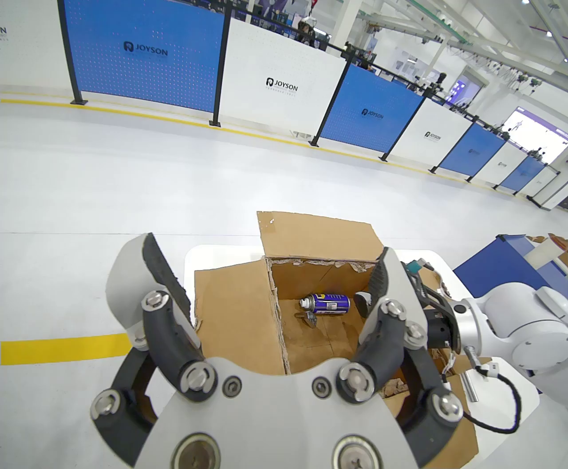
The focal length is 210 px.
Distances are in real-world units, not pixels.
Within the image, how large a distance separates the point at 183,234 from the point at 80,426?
39.66 inches

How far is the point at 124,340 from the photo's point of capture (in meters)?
0.922

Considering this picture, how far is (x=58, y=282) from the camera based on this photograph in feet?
3.218

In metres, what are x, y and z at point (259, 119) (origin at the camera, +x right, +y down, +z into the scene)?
(-0.217, -1.611, 2.807)

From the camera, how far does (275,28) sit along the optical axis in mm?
2227

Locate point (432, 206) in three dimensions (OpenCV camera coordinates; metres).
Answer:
(2.437, -0.526, 3.217)

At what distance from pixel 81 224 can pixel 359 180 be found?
9.871 feet

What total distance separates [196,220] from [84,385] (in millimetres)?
1046

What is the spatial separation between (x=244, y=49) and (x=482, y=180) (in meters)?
6.664

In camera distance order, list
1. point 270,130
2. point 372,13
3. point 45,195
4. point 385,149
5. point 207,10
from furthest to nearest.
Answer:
point 372,13
point 385,149
point 270,130
point 207,10
point 45,195

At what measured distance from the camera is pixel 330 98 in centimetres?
282.2

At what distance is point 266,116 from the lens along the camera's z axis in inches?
109.91

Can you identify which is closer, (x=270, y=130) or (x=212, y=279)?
(x=212, y=279)

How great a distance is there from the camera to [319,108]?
9.464 ft

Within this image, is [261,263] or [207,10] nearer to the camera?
[261,263]

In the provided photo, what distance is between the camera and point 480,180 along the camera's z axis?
213.61 inches

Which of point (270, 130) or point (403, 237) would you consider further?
point (270, 130)

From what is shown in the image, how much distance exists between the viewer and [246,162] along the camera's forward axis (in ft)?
7.455

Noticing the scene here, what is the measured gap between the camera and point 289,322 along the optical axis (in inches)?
18.46

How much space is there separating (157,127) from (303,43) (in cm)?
187.0

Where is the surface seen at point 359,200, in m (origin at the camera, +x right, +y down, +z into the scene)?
(0.998, -0.474, 2.535)

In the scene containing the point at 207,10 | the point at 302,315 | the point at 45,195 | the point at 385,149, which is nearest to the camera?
the point at 302,315

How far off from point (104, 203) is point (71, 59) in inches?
70.10
